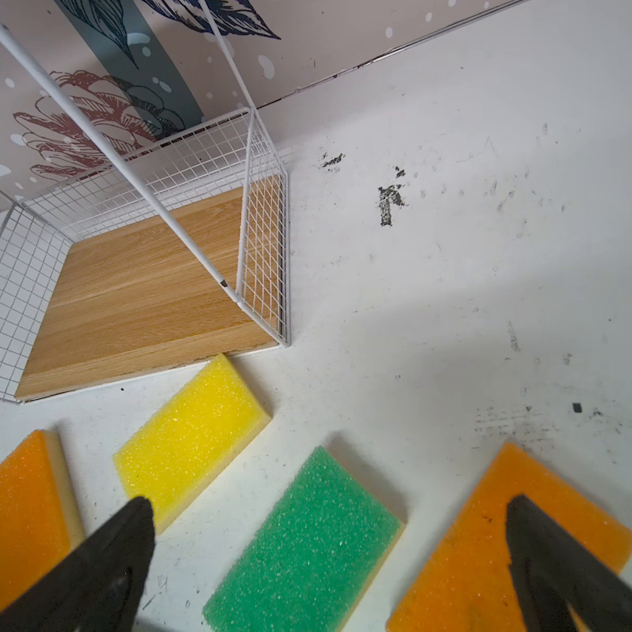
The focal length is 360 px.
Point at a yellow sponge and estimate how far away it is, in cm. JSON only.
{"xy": [206, 424], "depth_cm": 27.1}
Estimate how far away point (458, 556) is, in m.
0.191
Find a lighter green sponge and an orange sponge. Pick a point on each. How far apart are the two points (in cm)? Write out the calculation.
Lighter green sponge: pixel (297, 580), depth ≈ 20.8 cm
Orange sponge: pixel (31, 523), depth ≈ 28.7 cm
Difference in the image plane ≈ 22.3 cm
Depth difference = 28.7 − 20.8 = 7.9 cm
Straight-line distance = √(difference in the image plane² + depth difference²) = √(22.3² + 7.9²) = 23.7 cm
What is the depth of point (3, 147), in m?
0.540
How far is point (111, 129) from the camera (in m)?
0.531
